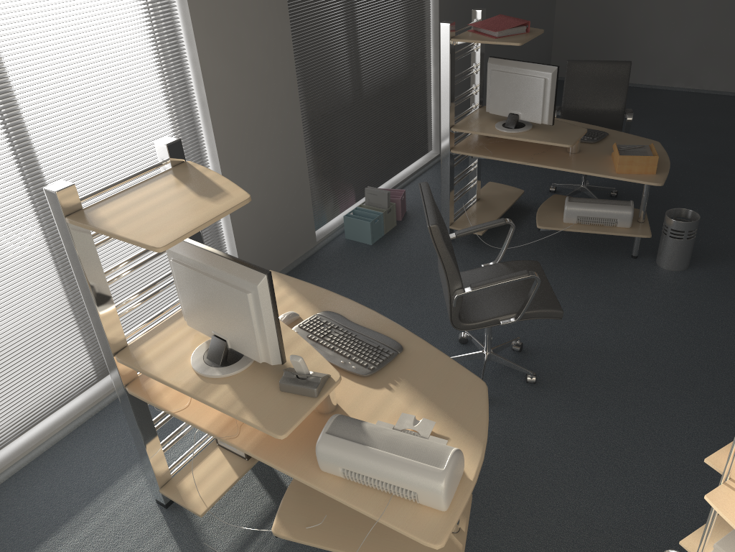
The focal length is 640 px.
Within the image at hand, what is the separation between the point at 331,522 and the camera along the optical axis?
243cm

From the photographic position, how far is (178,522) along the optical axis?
2.82 metres

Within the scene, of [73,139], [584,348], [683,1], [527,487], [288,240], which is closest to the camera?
[527,487]

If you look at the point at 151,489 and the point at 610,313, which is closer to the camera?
the point at 151,489

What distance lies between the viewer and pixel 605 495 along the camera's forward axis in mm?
2793

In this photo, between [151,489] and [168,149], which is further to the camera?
[151,489]

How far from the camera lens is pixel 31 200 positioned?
2.98 m

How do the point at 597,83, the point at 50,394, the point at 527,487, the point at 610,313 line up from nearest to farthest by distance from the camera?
the point at 527,487 < the point at 50,394 < the point at 610,313 < the point at 597,83

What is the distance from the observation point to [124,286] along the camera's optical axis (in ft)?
11.5

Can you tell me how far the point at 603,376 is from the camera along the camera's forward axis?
3.44m

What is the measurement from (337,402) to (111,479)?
1.42 m

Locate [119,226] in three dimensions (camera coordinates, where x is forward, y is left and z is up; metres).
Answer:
(2.02, 0.79, 0.16)

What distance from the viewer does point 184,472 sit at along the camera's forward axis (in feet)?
9.45

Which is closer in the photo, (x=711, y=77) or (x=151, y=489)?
(x=151, y=489)

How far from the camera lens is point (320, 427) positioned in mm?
2243

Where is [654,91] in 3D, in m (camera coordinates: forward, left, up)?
(7.64, -3.45, 2.21)

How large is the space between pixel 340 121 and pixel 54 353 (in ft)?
8.66

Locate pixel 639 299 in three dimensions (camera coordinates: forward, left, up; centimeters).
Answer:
(403, -172, -15)

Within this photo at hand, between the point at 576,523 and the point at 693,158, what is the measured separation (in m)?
4.37

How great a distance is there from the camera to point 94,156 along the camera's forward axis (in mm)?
3168

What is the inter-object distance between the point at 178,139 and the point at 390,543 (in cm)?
171

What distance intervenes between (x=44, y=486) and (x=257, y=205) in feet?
6.67

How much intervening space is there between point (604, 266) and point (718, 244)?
2.92 feet
